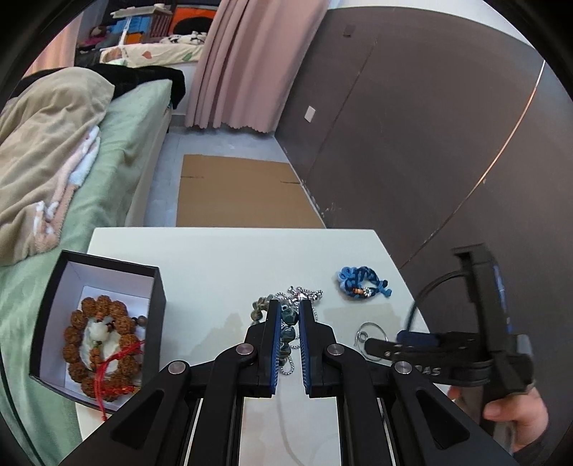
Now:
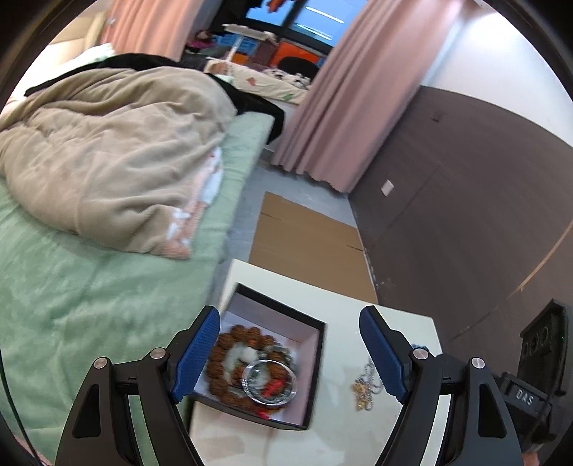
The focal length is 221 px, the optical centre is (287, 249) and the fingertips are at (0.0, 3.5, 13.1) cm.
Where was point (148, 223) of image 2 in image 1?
[21, 228]
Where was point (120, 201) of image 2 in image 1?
out of view
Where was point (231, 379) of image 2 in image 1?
[88, 362]
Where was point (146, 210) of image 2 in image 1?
[16, 217]
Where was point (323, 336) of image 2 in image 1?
[155, 284]
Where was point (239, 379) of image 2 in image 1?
[92, 360]
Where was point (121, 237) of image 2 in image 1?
[4, 252]
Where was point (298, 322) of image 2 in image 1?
[134, 274]
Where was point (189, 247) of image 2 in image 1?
[55, 234]
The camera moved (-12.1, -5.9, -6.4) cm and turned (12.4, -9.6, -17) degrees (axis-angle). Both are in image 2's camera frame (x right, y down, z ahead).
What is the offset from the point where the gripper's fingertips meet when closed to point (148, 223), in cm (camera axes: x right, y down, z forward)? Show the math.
In image 1: (21, 228)
Lens distortion: too large to triangulate
Depth by eye ≈ 24.7 cm
Right of the camera ≈ -18.3 cm
Down from the camera ≈ -3.4 cm
From the fingertips = (right, down, depth) - fingertips = (-18.3, -3.4, 24.7) - (0.0, 3.5, 13.1) = (-18.3, -6.9, 11.6) cm
Between the fingers? no
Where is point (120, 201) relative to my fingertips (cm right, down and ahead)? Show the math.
In image 1: out of view, so can't triangulate
Depth by eye ≈ 20.8 cm
Right of the camera ≈ -20.4 cm
Down from the camera ≈ -5.8 cm
From the fingertips = (right, down, depth) - fingertips = (-20.4, -5.8, 20.8) - (0.0, 3.5, 13.1) = (-20.4, -9.3, 7.7) cm
Between the fingers? no
